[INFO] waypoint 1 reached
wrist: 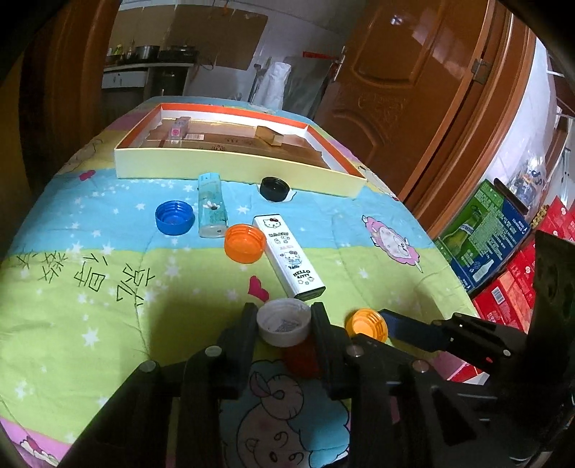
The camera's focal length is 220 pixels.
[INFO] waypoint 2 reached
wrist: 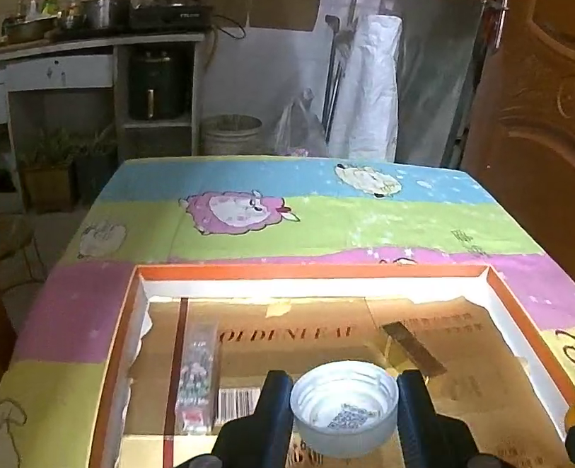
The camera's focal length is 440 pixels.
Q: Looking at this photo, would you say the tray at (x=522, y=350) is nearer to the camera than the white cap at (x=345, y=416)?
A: No
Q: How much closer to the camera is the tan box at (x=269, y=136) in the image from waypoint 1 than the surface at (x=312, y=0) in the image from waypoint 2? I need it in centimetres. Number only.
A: 161.6
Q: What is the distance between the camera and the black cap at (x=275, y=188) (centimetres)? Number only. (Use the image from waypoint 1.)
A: 21.7
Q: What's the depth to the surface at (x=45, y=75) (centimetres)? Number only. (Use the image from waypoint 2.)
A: 144.1
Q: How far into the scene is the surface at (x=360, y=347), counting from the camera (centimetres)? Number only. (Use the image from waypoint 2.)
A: 29.9
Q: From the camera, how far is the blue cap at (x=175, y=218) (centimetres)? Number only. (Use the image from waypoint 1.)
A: 15.6
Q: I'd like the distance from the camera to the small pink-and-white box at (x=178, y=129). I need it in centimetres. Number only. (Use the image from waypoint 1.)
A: 23.5
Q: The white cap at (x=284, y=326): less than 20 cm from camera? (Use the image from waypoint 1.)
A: Yes
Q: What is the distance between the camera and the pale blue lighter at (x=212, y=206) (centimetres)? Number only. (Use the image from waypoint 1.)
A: 16.8
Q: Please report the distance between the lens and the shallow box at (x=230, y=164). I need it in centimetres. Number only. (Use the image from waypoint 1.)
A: 20.2
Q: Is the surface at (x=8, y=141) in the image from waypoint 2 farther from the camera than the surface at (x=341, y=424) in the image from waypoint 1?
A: Yes
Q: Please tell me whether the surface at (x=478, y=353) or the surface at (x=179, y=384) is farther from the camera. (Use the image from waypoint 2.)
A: surface at (x=478, y=353)
